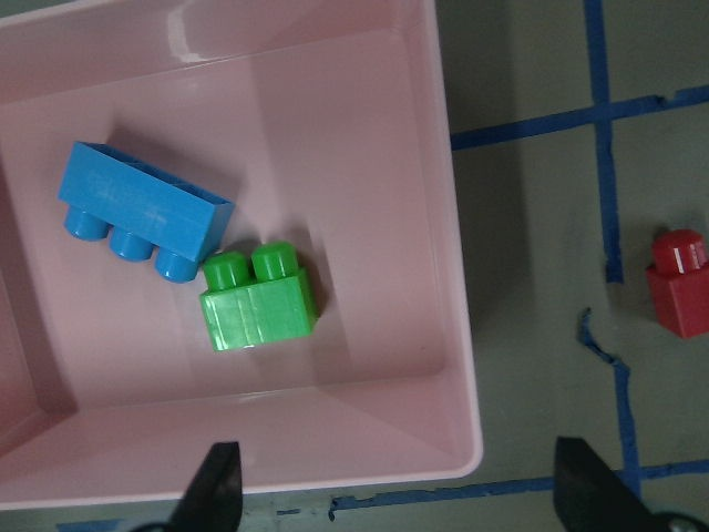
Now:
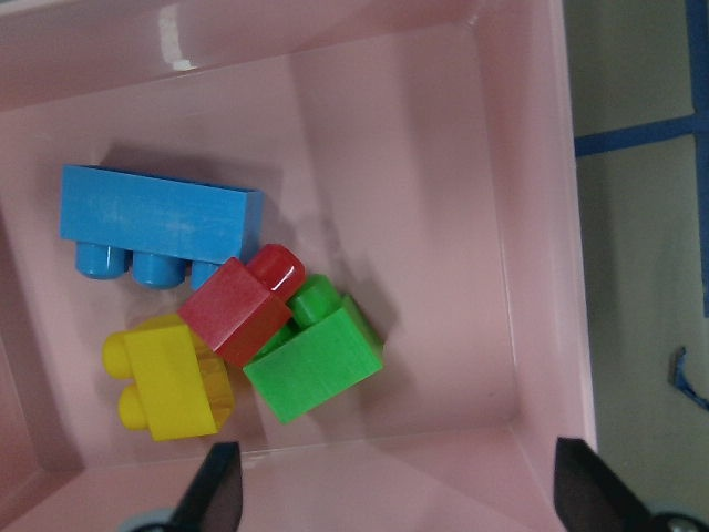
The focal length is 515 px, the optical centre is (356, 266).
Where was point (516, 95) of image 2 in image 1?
[425, 89]
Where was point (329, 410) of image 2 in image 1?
[286, 361]
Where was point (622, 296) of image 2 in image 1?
[534, 263]
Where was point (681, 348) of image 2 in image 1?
[587, 309]
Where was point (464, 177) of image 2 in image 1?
[398, 160]
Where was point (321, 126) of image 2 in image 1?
[277, 115]
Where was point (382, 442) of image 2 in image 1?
[331, 388]
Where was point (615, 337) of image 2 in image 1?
[529, 299]
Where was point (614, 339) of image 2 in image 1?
[528, 301]
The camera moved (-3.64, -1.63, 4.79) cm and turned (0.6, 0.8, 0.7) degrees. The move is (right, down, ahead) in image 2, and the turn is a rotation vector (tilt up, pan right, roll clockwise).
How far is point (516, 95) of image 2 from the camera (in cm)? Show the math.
Match in image 1: (425, 89)
Lens distortion: small
Without the rotation = (425, 89) rotated by (-0.6, -0.8, -0.7) degrees = (415, 95)
Parallax in x = 415 - 516 = -101 px
Pixels from centre = 415 - 356 = 59 px
Depth = (focal length * move right - pixels from centre * move ahead) / parallax = (515 * (-3.64) - 59 * 4.79) / (-101) = (-1874.6 - 282.61) / (-101) = -2157.21 / (-101) = 21.4 cm
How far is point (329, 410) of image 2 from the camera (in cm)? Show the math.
Match in image 1: (286, 361)
Lens distortion: small
Without the rotation = (286, 361) rotated by (-0.6, -0.8, -0.7) degrees = (280, 368)
Parallax in x = 280 - 329 = -49 px
Pixels from centre = 280 - 356 = -76 px
Depth = (focal length * move right - pixels from centre * move ahead) / parallax = (515 * (-3.64) - (-76) * 4.79) / (-49) = (-1874.6 - (-364.04)) / (-49) = -1510.56 / (-49) = 30.8 cm
